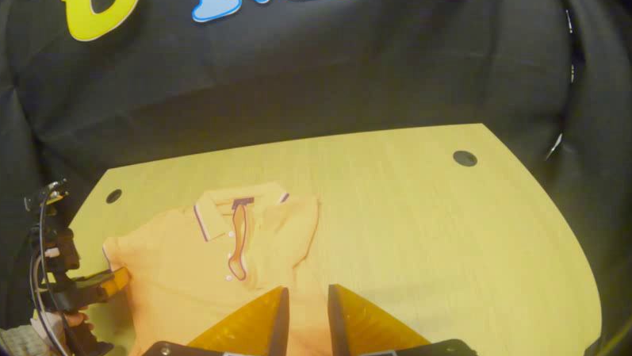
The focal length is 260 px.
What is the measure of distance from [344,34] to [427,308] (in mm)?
594

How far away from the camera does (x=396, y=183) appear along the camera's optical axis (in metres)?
0.48

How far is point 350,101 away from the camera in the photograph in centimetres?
59.2

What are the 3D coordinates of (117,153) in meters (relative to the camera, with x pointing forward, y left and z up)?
(0.652, 0.655, 0.095)

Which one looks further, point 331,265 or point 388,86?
point 388,86

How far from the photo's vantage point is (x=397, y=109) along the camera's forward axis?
23.84 inches

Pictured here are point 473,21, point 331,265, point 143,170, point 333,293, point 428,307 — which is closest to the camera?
point 333,293

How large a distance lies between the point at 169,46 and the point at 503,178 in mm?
838

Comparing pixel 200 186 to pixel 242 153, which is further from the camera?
pixel 242 153

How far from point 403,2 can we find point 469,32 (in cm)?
18.9

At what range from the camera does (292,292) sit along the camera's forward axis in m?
0.31

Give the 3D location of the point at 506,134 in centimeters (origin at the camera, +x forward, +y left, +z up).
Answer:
(62.4, -59.8, 15.5)

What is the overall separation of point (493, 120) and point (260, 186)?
68.2 cm

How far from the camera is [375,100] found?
0.59 meters

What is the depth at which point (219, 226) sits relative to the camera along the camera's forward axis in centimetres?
42.1

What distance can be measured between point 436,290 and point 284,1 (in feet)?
2.17

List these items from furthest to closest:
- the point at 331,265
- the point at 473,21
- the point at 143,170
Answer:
the point at 143,170 → the point at 473,21 → the point at 331,265

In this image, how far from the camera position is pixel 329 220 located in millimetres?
421

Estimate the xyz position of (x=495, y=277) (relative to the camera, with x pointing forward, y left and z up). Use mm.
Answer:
(275, -261, -161)

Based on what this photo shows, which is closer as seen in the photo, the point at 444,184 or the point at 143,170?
the point at 444,184

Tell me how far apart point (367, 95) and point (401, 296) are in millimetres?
500

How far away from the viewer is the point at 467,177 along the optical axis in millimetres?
460

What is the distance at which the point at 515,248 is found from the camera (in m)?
0.30
